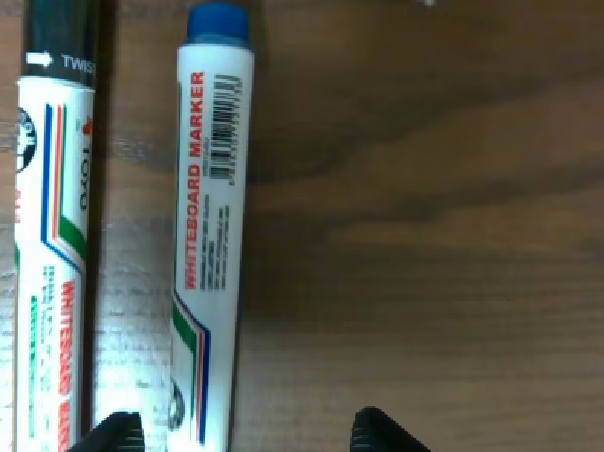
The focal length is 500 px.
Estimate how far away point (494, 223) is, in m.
0.126
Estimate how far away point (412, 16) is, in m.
0.115
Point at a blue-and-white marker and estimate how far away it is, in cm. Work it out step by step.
Location: (214, 67)
Endpoints: (174, 271), (238, 273)
Size in pixels = √((238 − 174)² + (273 − 271)²) = 64 px
Actual size ≈ 1.4 cm
Distance from the camera = focal length × actual size / size in pixels = 500 × 1.4 / 64 = 10.9 cm
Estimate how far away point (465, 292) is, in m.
0.129
